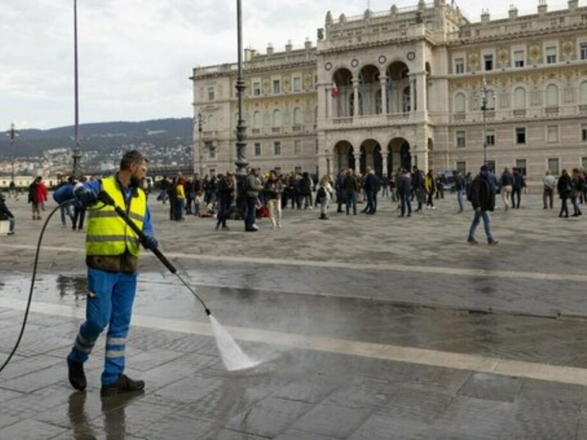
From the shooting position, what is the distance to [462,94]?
57914mm

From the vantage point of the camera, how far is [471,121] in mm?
57258

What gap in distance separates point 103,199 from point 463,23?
2666 inches

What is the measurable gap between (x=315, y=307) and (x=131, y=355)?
245cm

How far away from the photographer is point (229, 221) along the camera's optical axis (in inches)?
804

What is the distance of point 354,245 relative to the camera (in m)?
13.3

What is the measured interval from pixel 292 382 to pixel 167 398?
879mm

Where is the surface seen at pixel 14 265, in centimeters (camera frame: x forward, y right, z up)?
(1106, -482, -78)

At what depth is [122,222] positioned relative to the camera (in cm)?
450

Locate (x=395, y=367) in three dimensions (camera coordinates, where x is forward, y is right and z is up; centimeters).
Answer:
(488, 78, -112)

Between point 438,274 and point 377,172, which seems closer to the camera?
point 438,274

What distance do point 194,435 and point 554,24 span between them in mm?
58482

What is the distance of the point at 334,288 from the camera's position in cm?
835

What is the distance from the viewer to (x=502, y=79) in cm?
5645

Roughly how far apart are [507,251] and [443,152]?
4742 centimetres

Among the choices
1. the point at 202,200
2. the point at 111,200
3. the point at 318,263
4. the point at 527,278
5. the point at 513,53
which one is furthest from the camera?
the point at 513,53

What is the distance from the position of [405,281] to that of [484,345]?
336 cm

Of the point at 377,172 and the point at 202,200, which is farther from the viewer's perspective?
the point at 377,172

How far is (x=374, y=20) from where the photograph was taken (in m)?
65.8

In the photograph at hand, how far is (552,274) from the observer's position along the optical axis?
9275mm

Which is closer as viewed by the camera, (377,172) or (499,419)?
(499,419)

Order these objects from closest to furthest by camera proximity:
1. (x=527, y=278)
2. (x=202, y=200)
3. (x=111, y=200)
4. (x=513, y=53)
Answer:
1. (x=111, y=200)
2. (x=527, y=278)
3. (x=202, y=200)
4. (x=513, y=53)

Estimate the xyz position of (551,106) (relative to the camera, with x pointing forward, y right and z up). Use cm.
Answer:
(5476, 2209, 969)
